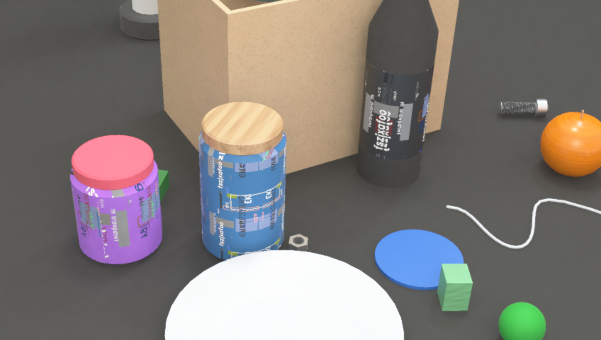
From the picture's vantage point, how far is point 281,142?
0.864 metres

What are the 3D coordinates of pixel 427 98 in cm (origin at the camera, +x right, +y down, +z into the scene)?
(14.2, -8.0, 98.8)

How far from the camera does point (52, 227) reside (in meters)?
0.955

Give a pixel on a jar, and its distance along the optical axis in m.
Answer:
[116,199], 0.855 m

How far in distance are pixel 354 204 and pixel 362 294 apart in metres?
0.168

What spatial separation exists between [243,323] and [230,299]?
0.104 feet

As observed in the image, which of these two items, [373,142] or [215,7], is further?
[373,142]

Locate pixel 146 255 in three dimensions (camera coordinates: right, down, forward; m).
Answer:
(-0.158, 0.088, 0.911)

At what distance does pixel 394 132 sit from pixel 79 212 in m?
0.354

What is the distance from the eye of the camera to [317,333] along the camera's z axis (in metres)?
0.831

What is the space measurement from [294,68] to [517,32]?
0.551 metres

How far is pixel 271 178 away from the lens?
86.4cm

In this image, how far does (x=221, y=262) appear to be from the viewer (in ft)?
2.889

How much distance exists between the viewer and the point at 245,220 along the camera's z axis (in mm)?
878

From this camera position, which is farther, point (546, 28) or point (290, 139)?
point (546, 28)

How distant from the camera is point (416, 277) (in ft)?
2.959

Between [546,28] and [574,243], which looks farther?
[546,28]

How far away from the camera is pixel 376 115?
0.988m
